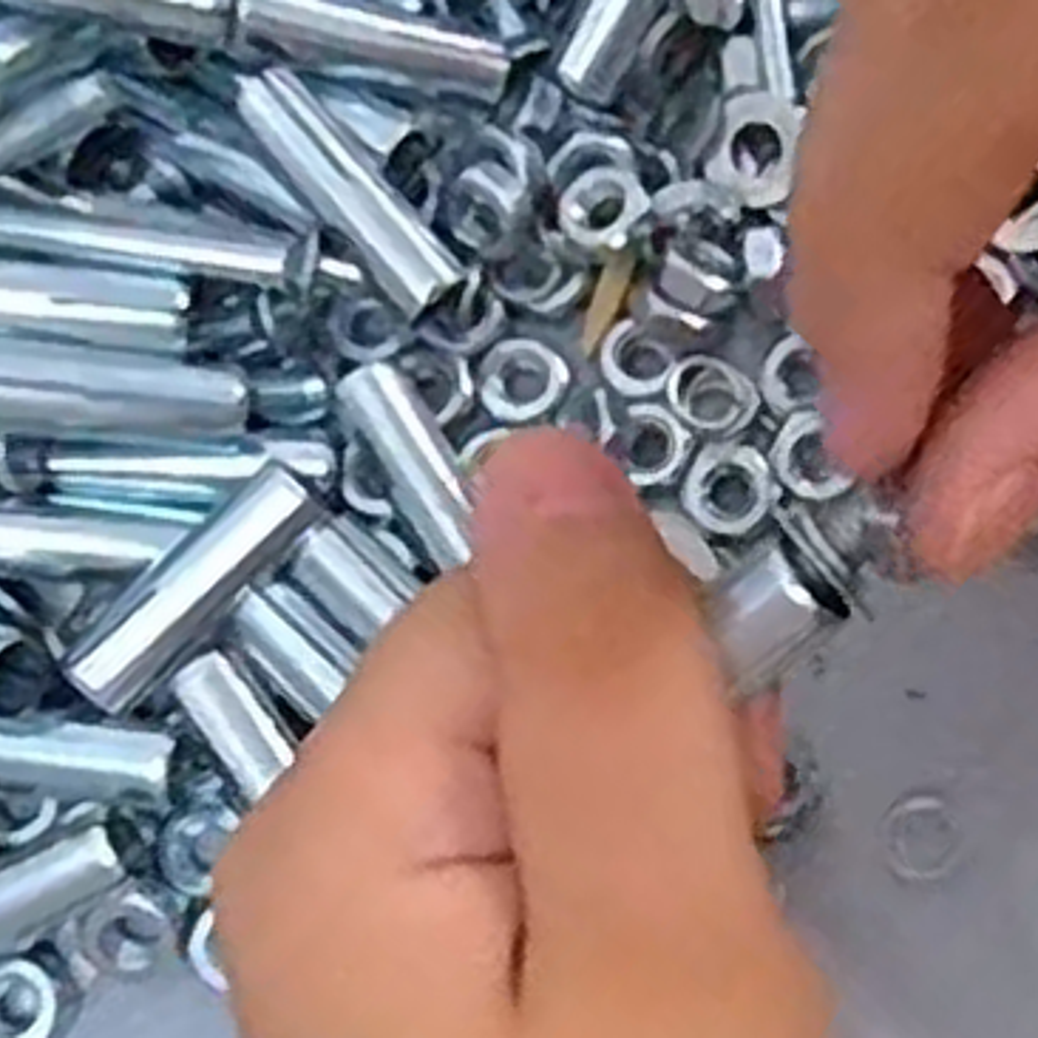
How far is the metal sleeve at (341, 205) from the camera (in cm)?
23.5
